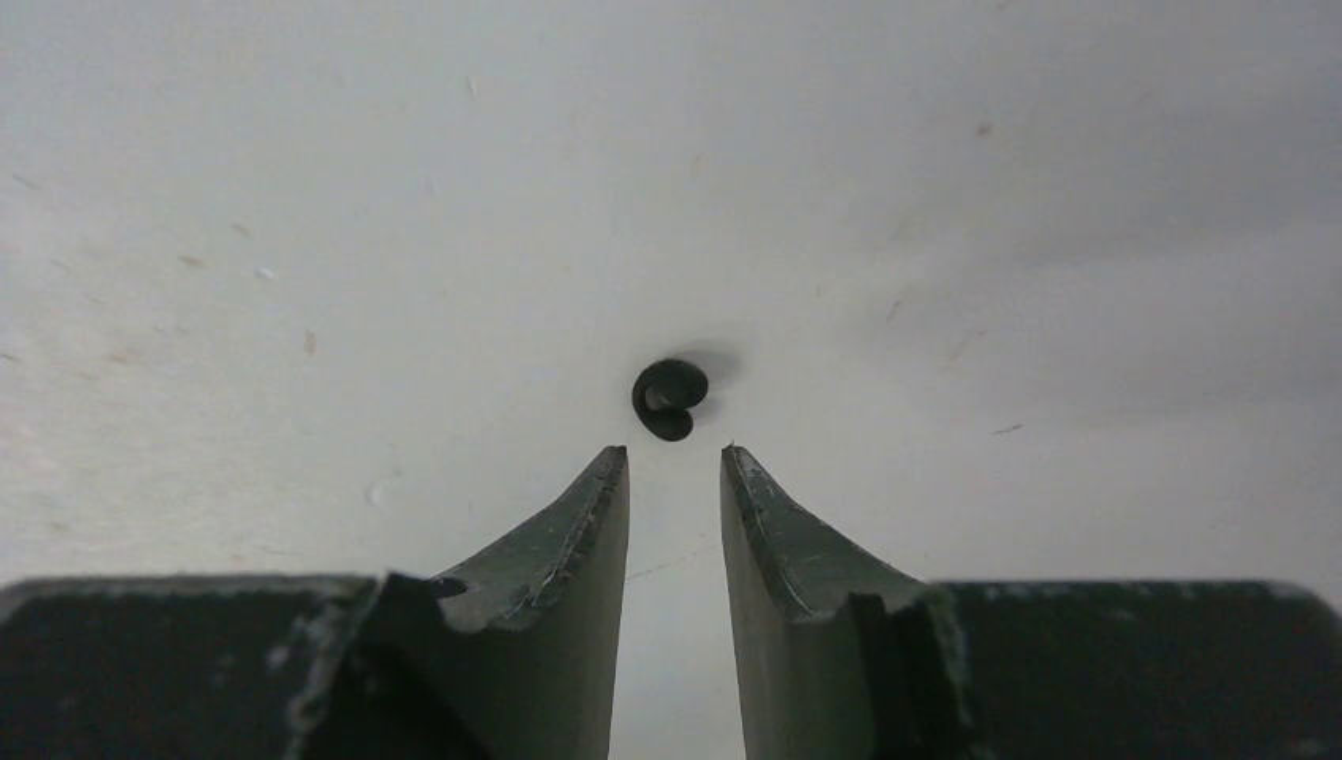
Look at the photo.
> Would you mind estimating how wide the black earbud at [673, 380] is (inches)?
0.8 inches
